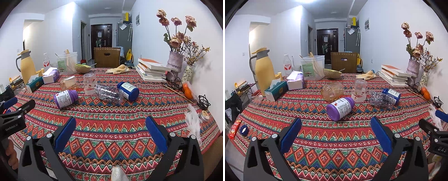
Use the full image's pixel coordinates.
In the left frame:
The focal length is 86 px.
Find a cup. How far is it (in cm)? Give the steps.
Location: (90, 83)
Opposite edges: (89, 72), (91, 94)
Size in pixels = √((91 − 89)² + (94 − 72)²) = 22 px
Physical size ≈ 10.2 cm
Distance = focal length × physical size / size in pixels = 86 × 10.2 / 22 = 39.9 cm
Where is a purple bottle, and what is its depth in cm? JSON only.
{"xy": [66, 98], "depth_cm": 29.8}
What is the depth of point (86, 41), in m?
3.54
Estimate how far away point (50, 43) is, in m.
2.09
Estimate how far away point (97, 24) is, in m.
3.54
